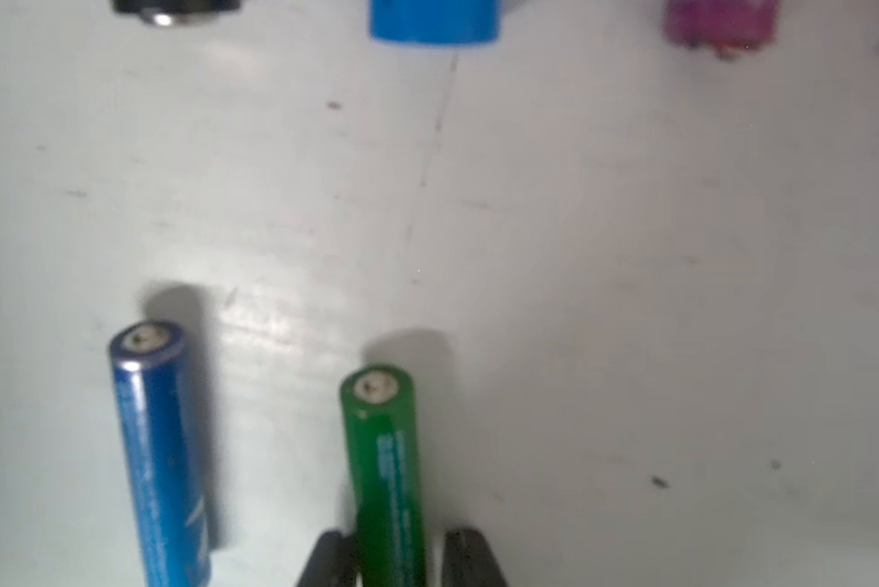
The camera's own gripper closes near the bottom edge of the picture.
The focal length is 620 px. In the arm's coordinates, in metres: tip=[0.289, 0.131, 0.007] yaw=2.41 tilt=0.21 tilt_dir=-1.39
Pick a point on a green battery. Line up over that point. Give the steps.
Green battery: pixel (384, 477)
Spot straight below the gripper: (386, 568)
Offset right in the picture ≈ 0.000 m
Offset up in the picture ≈ 0.021 m
Picture right, in the arm's axes = (cos(yaw), sin(yaw)) = (cos(2.41), sin(2.41)) = (-0.744, 0.668)
Picture up, in the arm's axes = (-sin(yaw), cos(yaw)) = (-0.668, -0.744)
Move = offset right × picture right + offset up × picture up = 0.000 × (-0.744, 0.668) + 0.021 × (-0.668, -0.744) = (-0.014, -0.016) m
Goal = tip + move = (0.289, 0.131) + (-0.014, -0.016) = (0.275, 0.115) m
Length of the move = √((-0.014)² + (-0.016)²) = 0.021 m
Already lined up (within 0.02 m)? 0.021 ≥ 0.02, so no
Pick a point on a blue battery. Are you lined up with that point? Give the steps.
Blue battery: pixel (161, 460)
Spot straight below the gripper: (386, 568)
Offset right in the picture ≈ -0.032 m
Offset up in the picture ≈ 0.019 m
Picture right, in the arm's axes = (cos(yaw), sin(yaw)) = (cos(2.41), sin(2.41)) = (-0.744, 0.668)
Picture up, in the arm's axes = (-sin(yaw), cos(yaw)) = (-0.668, -0.744)
Move = offset right × picture right + offset up × picture up = -0.032 × (-0.744, 0.668) + 0.019 × (-0.668, -0.744) = (0.011, -0.036) m
Goal = tip + move = (0.289, 0.131) + (0.011, -0.036) = (0.300, 0.095) m
Length of the move = √(0.011² + (-0.036)²) = 0.038 m
Lined up (within 0.02 m)? 0.038 ≥ 0.02, so no
